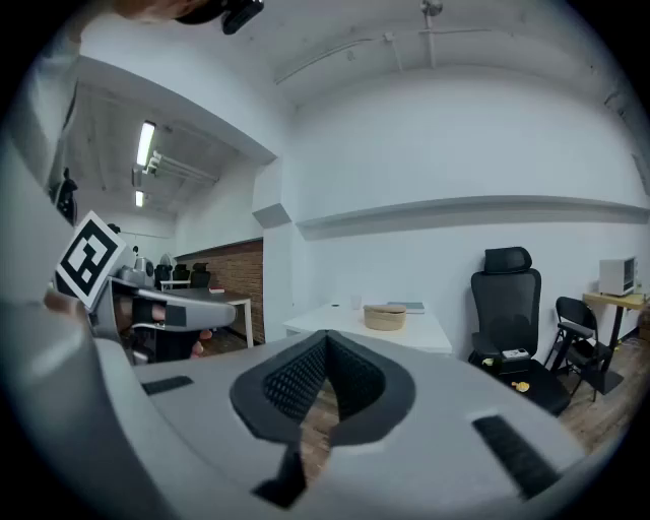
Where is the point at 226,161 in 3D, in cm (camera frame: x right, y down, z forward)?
(-195.2, -184.1, 244.2)

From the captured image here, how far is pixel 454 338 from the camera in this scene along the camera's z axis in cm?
84.4

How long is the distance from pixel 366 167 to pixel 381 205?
0.36 meters

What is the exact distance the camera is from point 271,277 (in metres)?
1.44

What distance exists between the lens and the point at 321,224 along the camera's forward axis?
143.8 centimetres

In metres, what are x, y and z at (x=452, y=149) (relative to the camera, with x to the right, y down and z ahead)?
(0.933, -0.778, 0.802)

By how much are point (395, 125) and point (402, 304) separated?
1458 millimetres

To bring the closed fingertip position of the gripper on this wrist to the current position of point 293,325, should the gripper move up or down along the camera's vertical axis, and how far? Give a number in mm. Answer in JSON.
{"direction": "down", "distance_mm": 330}

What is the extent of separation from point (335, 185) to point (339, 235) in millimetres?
429

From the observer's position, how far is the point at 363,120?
1145mm

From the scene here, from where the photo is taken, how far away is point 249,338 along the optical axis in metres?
1.56

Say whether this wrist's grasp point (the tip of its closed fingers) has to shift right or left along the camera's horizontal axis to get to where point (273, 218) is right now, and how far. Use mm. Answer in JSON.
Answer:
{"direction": "left", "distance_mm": 493}

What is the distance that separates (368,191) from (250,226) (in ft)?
4.77

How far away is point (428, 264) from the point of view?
99.6 centimetres

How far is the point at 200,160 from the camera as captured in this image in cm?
229.1

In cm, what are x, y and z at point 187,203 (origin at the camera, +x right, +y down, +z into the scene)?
(-418.1, -155.7, 356.4)

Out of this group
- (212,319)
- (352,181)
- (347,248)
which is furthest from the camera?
(347,248)

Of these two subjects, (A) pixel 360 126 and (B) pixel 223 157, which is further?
(B) pixel 223 157

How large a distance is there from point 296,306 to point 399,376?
4.424ft

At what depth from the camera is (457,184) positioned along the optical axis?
79.4 cm

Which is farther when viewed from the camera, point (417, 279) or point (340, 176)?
point (340, 176)

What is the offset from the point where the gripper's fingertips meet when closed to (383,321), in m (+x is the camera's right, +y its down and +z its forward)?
(0.284, 0.267, 0.573)

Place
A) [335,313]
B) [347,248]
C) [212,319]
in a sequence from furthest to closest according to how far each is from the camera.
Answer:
[347,248], [335,313], [212,319]

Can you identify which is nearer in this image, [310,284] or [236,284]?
[310,284]

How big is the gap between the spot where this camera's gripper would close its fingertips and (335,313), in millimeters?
971

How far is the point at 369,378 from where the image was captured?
6.4 centimetres

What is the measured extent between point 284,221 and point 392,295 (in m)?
1.13
